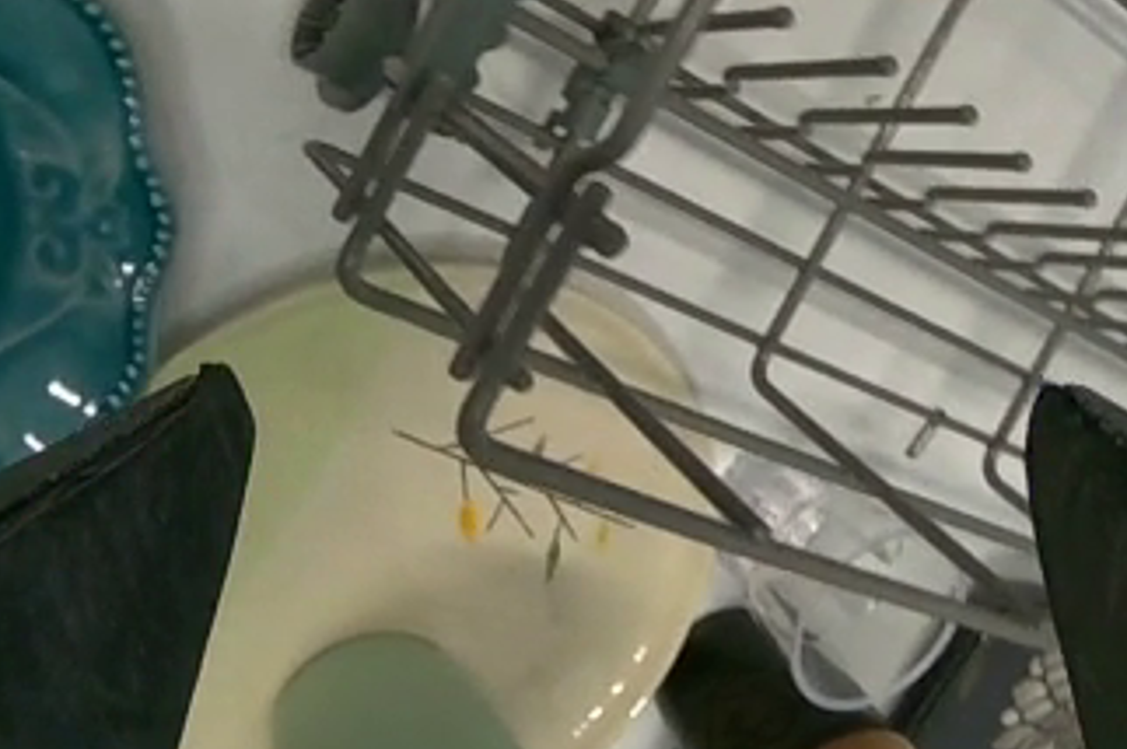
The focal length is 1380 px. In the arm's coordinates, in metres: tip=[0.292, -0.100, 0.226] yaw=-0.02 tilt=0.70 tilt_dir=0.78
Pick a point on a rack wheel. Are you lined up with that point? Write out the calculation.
Rack wheel: pixel (355, 22)
Going straight down, the gripper lands at: (204, 6)
Error right in the picture ≈ 0.024 m
Error up in the picture ≈ 0.001 m
Picture right, in the arm's axes = (cos(yaw), sin(yaw)) = (cos(-0.02), sin(-0.02)) = (1.000, -0.020)
Picture up, in the arm's axes = (-sin(yaw), cos(yaw)) = (0.020, 1.000)
Move = error right × picture right + error up × picture up = 0.024 × (1.000, -0.020) + 0.001 × (0.020, 1.000) = (0.024, 0.001) m
Goal = tip + move = (0.292, -0.100) + (0.024, 0.001) = (0.316, -0.099) m
Distance to move = √(0.024² + 0.001²) = 0.024 m
Lined up (within 0.02 m)? 0.024 ≥ 0.02, so no
